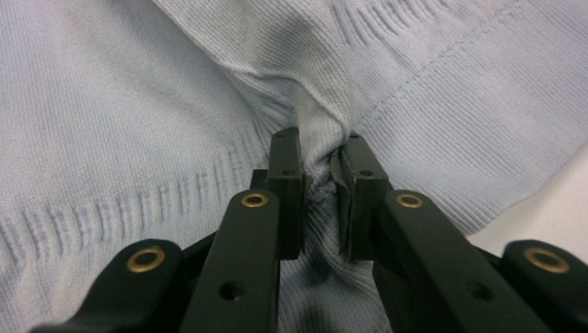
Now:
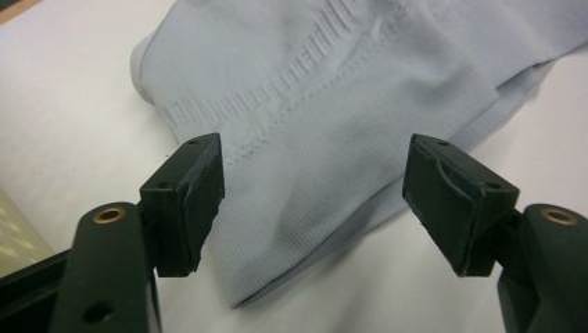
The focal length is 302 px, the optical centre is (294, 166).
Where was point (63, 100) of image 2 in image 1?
out of view
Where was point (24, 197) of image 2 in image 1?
out of view
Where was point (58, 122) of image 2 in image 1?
out of view
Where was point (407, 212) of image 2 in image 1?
hidden
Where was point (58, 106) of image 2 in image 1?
out of view
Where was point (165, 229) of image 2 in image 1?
on the gripper
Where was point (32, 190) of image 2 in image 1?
out of view
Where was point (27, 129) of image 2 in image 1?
out of view
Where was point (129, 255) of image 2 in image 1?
on the gripper
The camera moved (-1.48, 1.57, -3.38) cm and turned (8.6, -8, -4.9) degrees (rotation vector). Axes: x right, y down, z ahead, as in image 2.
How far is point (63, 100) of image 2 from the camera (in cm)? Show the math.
In image 1: out of view, so can't triangulate
Estimated depth ~ 21.5 cm
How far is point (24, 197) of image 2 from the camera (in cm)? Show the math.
In image 1: out of view, so can't triangulate
Estimated depth ~ 17.0 cm
